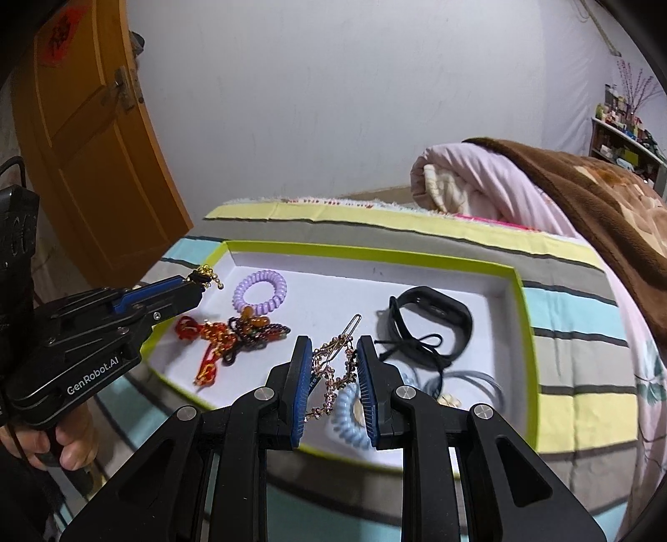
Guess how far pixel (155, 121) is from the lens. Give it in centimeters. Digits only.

84.6

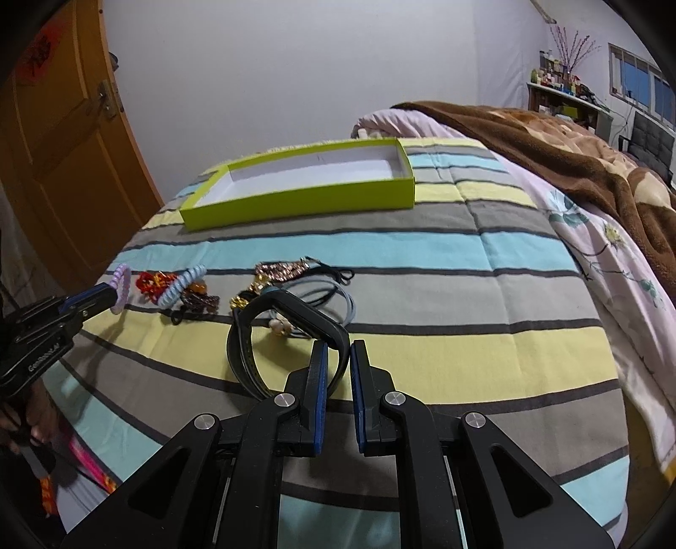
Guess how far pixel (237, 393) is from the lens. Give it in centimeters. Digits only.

14.2

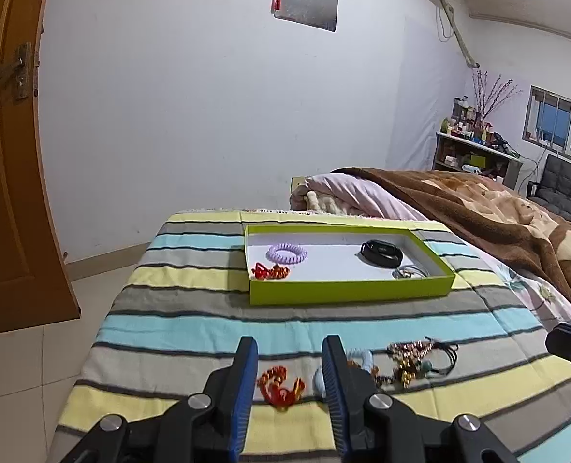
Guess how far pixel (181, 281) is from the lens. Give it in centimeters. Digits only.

35.5

